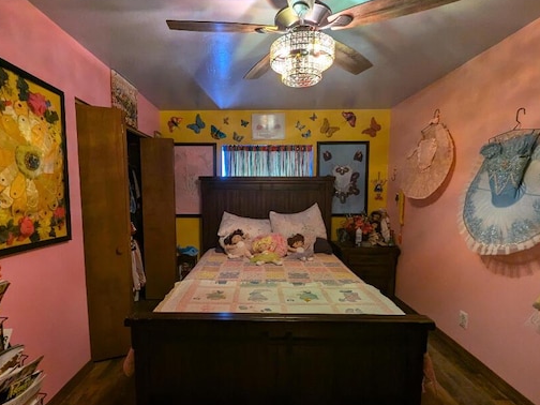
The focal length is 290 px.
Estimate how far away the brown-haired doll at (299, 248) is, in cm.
299.0
